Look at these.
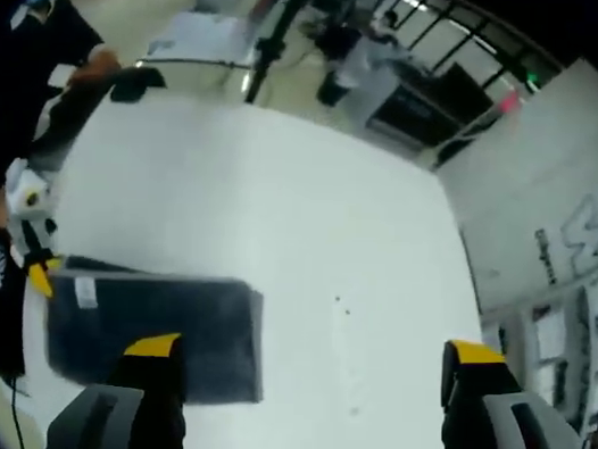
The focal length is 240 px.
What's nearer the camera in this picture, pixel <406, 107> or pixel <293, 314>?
pixel <293, 314>

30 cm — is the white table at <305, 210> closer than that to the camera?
no

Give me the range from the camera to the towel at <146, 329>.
around 25.5 cm

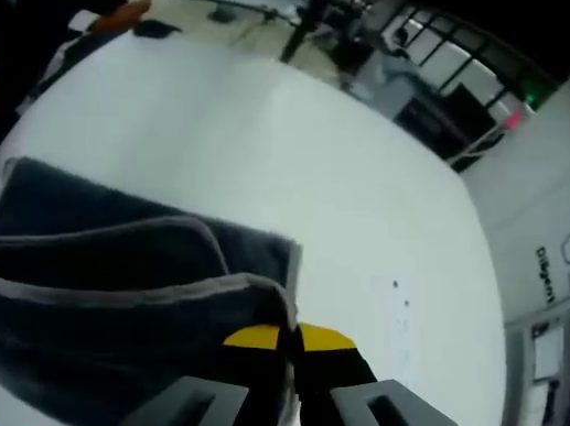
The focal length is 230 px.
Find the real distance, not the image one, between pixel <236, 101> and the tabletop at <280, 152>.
around 11.1 cm

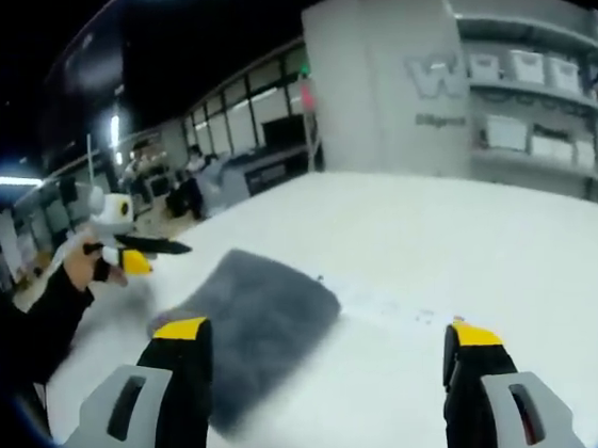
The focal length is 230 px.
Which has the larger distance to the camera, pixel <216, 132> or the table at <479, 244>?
pixel <216, 132>

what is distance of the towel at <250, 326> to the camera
around 21.7 cm

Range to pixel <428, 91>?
around 169.8 cm

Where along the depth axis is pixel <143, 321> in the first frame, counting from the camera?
around 25.8 cm

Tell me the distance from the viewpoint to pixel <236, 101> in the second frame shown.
around 31.8 cm

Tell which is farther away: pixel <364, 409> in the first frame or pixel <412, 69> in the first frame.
pixel <412, 69> in the first frame

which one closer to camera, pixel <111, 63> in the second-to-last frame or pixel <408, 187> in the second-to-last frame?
pixel <111, 63> in the second-to-last frame

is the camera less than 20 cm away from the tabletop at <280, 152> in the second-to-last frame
no

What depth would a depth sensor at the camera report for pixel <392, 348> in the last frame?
around 20.0 cm

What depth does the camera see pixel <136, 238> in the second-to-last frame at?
around 16.4 cm

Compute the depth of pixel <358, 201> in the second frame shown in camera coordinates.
around 32.5 cm

